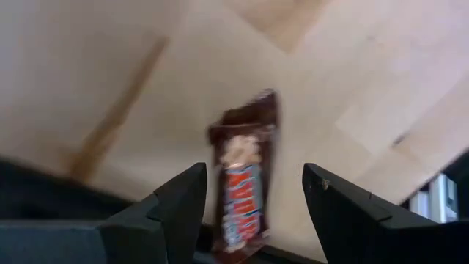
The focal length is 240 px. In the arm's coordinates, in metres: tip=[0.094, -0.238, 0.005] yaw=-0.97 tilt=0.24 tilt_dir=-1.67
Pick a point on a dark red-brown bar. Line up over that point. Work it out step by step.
Dark red-brown bar: at (242, 182)
Spot straight below the gripper: (254, 168)
Error right in the picture ≈ -0.007 m
Error up in the picture ≈ -0.006 m
Picture right, in the arm's axes = (cos(yaw), sin(yaw)) = (cos(-0.97), sin(-0.97)) = (0.565, -0.825)
Picture up, in the arm's axes = (-sin(yaw), cos(yaw)) = (0.825, 0.565)
Move = error right × picture right + error up × picture up = -0.007 × (0.565, -0.825) + (-0.006) × (0.825, 0.565) = (-0.009, 0.002) m
New position = tip + move = (0.094, -0.238) + (-0.009, 0.002) = (0.085, -0.236) m
Length of the move = √((-0.009)² + 0.002²) = 0.009 m
Lined up before moving (within 0.02 m)? 0.009 < 0.02, so yes
